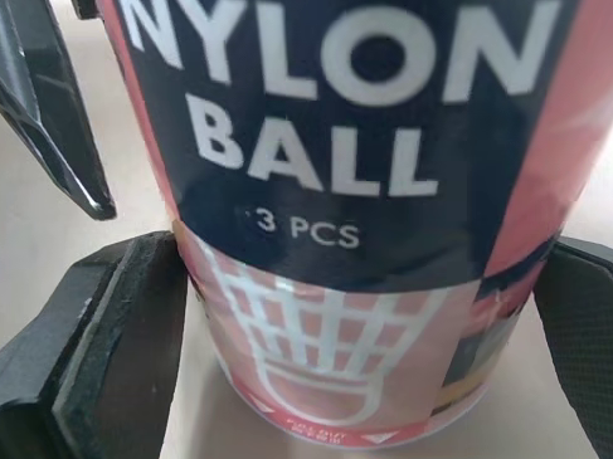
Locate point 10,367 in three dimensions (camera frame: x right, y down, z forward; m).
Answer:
(-0.035, 0.016, 0.058)

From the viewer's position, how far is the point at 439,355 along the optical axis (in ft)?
0.227

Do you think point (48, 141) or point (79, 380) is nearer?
point (79, 380)

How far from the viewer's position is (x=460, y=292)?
6.1cm

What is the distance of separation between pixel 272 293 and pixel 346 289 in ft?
0.033

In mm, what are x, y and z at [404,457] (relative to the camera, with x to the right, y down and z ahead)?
(17, 39, 87)

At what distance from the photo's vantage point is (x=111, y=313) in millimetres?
65

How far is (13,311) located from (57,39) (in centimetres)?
6.0

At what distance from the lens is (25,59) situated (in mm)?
96

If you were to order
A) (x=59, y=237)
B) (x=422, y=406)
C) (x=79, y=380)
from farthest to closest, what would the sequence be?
(x=59, y=237), (x=422, y=406), (x=79, y=380)

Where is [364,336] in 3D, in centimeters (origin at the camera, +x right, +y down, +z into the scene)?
(0.8, 1.4, 6.5)

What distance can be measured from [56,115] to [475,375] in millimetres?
89

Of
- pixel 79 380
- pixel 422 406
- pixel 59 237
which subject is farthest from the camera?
pixel 59 237

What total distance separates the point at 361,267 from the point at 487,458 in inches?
1.95

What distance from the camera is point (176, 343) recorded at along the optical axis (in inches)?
3.49

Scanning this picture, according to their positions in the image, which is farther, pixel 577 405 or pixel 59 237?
pixel 59 237

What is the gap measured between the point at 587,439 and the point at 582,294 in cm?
2.7

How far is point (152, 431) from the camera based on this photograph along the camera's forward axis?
0.074 metres

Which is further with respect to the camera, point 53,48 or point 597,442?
point 53,48

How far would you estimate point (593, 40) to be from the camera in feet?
0.138

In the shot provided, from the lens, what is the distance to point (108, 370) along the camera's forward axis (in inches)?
2.34

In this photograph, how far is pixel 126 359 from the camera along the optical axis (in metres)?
0.064

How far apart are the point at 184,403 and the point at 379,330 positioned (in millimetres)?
50
